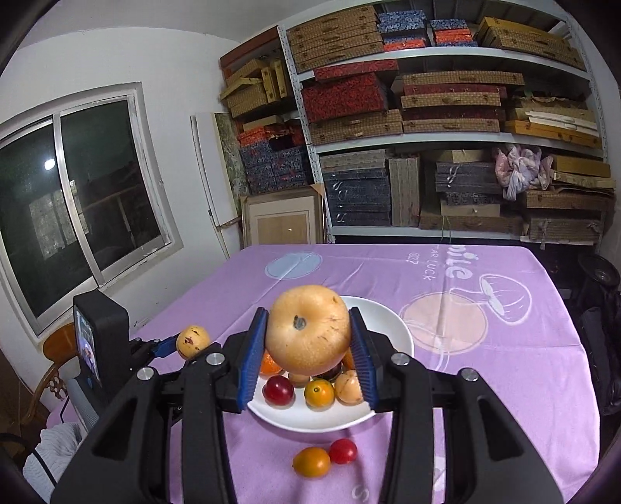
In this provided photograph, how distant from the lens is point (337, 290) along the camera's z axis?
1.681ft

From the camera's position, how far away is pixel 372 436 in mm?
213

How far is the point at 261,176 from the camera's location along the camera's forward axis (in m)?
1.67

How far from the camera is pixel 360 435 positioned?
219 mm

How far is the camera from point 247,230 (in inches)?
66.70

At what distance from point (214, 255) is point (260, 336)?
1634 mm

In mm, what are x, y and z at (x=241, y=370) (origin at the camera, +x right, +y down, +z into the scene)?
(-22, 40, 73)

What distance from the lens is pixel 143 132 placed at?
42.65 inches

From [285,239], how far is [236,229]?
44.6 centimetres

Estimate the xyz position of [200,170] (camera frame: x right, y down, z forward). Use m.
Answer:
(-0.723, -0.578, 1.437)

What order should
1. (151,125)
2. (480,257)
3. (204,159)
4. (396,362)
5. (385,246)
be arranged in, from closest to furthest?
(396,362), (480,257), (385,246), (151,125), (204,159)

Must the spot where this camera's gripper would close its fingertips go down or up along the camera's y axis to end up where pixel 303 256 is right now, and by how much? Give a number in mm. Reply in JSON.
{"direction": "up", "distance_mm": 33}

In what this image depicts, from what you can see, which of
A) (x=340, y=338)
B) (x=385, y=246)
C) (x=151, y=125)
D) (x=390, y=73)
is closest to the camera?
(x=340, y=338)

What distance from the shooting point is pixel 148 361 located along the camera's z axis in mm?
206

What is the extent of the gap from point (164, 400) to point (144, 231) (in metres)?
1.57

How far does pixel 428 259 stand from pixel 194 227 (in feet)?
4.62

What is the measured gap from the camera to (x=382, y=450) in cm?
19.2

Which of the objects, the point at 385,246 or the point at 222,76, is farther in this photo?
the point at 222,76

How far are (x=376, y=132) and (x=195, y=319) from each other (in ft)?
3.84

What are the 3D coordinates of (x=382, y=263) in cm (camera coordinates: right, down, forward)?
(18.6, 2.1, 57.3)

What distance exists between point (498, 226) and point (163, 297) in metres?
1.97

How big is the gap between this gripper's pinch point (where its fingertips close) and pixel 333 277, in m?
0.44

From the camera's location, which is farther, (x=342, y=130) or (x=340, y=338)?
(x=342, y=130)

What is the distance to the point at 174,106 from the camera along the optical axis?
118.2cm

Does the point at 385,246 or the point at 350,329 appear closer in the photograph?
the point at 350,329

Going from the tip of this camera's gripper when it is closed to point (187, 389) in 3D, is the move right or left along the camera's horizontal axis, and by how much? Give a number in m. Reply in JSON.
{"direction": "left", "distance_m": 0.038}

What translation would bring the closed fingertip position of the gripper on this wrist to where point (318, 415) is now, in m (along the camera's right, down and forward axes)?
(0.014, 0.165, 0.123)
